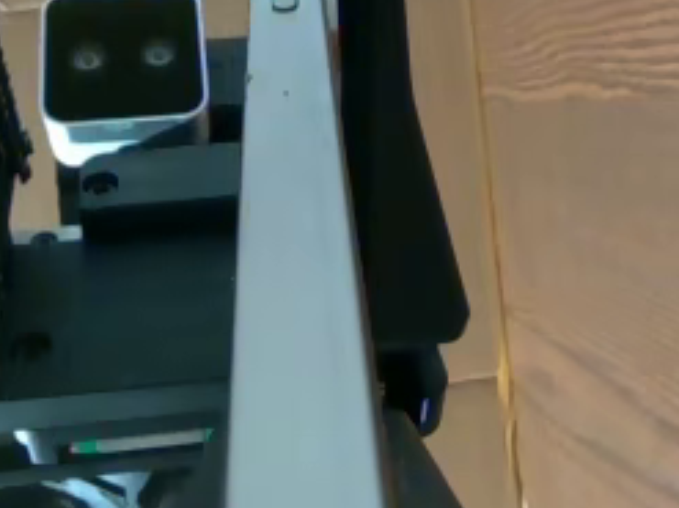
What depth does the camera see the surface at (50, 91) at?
21.5 cm
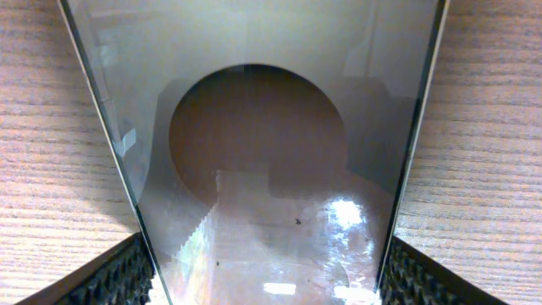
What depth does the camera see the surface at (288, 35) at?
6.5 cm
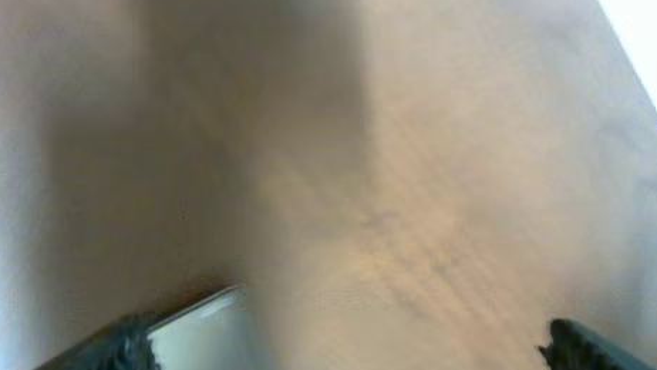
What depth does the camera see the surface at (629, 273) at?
40.3 cm
